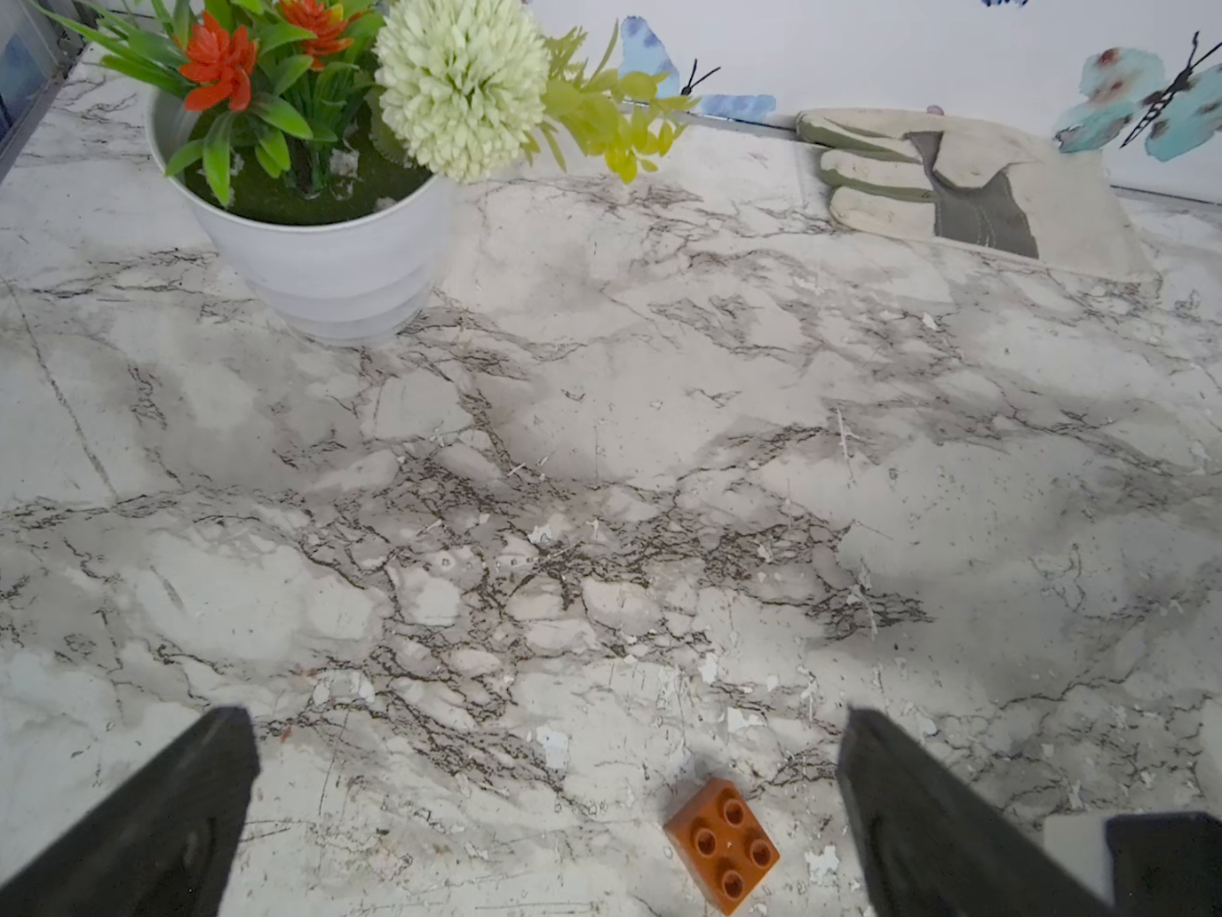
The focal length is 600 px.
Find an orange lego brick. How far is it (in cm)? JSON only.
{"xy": [726, 848], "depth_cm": 24.0}
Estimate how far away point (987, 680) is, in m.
0.299
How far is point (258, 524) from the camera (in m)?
0.291
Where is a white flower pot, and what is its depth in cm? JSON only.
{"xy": [347, 278], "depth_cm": 25.9}
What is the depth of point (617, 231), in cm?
39.6
